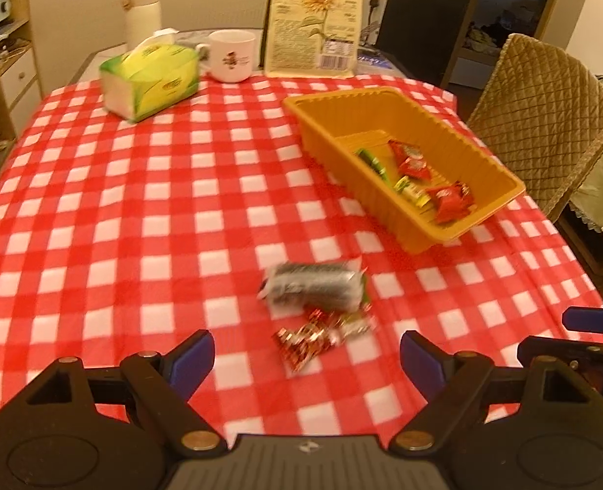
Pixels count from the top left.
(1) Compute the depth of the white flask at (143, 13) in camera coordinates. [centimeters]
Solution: About 49.4 centimeters.
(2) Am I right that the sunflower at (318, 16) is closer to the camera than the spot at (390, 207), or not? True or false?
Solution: False.
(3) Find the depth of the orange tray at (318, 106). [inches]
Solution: About 18.5 inches.
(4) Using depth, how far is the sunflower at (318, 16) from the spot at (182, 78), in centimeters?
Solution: About 30.4 centimeters.
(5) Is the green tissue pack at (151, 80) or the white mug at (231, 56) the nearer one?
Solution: The green tissue pack.
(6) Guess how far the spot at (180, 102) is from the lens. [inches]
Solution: About 21.3 inches.
